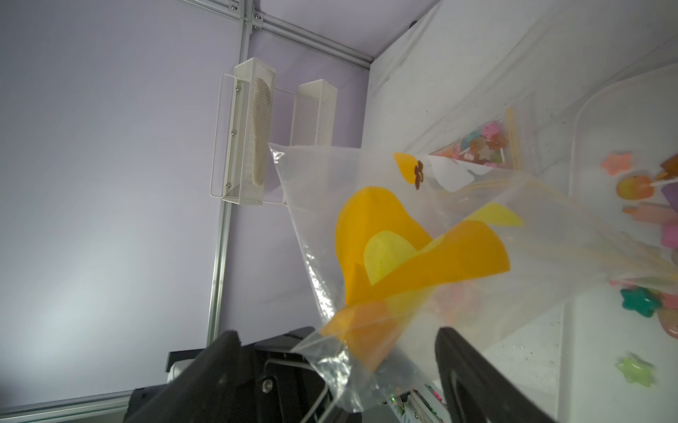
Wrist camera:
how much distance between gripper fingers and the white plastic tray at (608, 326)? about 31.3 cm
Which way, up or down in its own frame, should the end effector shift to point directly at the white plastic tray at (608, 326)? down
